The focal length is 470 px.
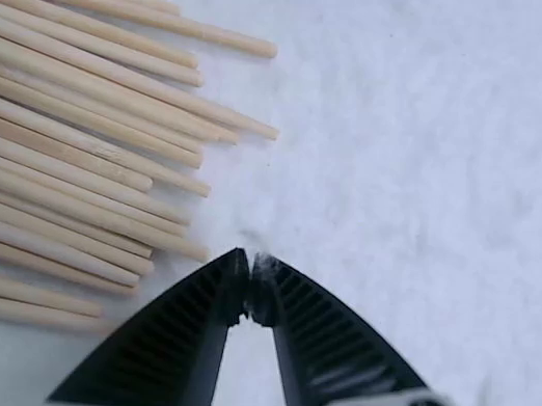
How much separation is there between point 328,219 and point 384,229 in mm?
24

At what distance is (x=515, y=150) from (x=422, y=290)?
0.078 meters

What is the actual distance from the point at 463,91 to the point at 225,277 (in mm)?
141

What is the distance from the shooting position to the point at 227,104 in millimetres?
179

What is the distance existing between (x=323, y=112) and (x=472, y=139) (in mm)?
68

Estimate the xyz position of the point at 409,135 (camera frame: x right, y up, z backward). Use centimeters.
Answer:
(5.8, 2.8, -19.4)

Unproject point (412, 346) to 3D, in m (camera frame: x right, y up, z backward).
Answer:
(0.054, -0.055, -0.177)

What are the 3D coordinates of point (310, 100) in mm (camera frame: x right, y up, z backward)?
(16, 41, -187)

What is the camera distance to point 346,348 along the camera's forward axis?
3.80 inches

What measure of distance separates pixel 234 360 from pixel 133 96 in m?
0.099

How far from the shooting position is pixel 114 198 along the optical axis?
160 mm

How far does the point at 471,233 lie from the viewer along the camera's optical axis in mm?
192

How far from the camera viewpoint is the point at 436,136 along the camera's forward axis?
0.644 ft

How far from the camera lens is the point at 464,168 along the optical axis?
0.645 feet

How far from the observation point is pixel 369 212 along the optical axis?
0.602 feet

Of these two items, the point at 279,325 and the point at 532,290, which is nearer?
the point at 279,325

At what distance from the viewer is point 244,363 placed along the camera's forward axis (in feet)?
0.536

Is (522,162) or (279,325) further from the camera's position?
(522,162)

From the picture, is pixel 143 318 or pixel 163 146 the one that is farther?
pixel 163 146

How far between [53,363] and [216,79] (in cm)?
11.3

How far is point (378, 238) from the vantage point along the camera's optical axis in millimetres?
182
